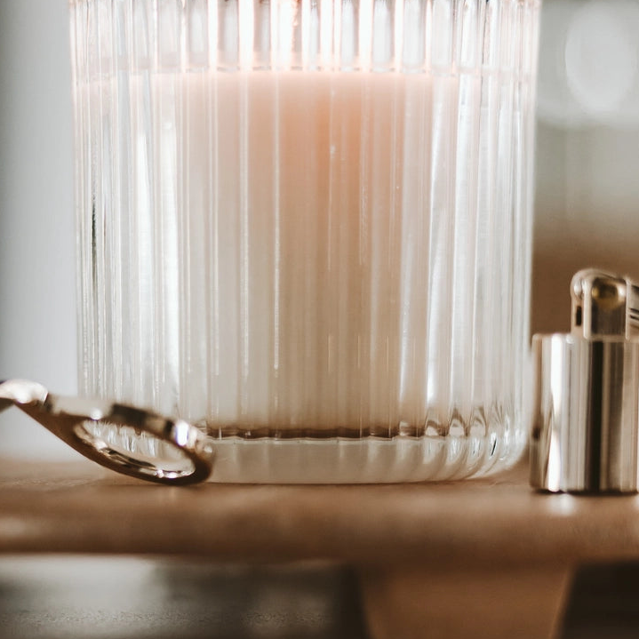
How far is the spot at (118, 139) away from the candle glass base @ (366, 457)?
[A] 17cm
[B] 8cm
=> B
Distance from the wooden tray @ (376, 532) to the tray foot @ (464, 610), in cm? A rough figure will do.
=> 3cm.
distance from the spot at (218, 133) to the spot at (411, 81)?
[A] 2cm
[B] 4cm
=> B
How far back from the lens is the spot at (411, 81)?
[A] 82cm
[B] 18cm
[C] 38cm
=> C
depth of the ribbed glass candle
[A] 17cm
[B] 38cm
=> B
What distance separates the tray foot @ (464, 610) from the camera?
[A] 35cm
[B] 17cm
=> A
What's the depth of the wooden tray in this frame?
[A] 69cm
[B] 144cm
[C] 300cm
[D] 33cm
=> D
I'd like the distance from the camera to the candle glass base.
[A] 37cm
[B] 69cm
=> A
